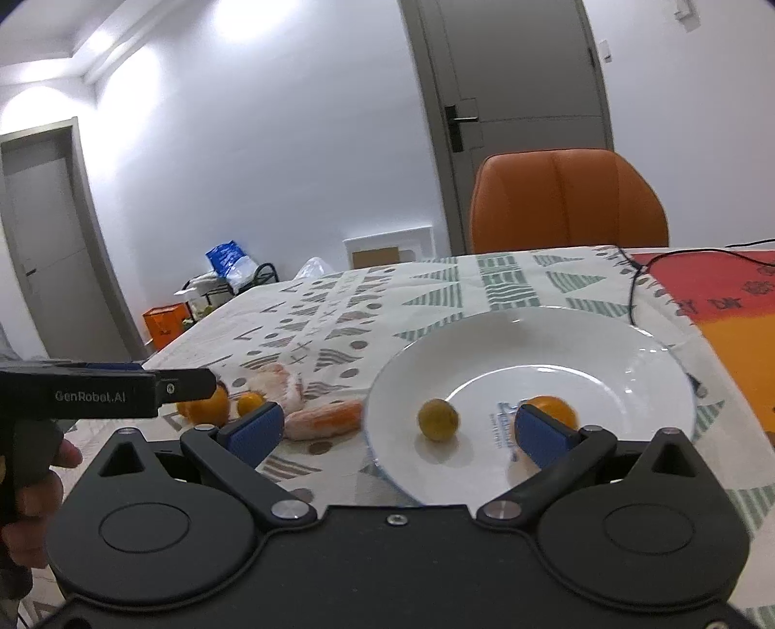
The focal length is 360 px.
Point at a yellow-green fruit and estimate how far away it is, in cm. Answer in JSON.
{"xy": [437, 418], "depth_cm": 21.4}
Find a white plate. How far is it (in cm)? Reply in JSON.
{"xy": [620, 379], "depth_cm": 21.5}
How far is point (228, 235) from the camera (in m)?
1.977
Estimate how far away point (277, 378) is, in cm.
31.1
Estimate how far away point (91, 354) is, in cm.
193.0
